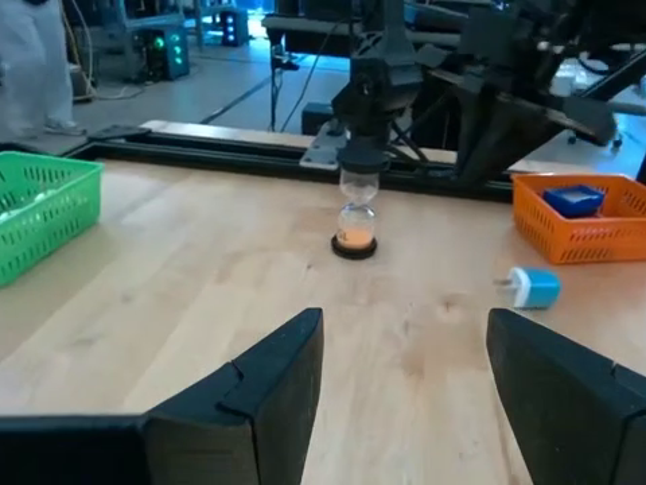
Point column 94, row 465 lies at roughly 4 centimetres from the camera.
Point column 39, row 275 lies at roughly 39 centimetres from the camera.
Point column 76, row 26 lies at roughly 365 centimetres from the camera.
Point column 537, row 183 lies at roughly 46 centimetres from the camera.
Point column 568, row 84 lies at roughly 31 centimetres from the camera.
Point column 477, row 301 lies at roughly 36 centimetres from the camera.
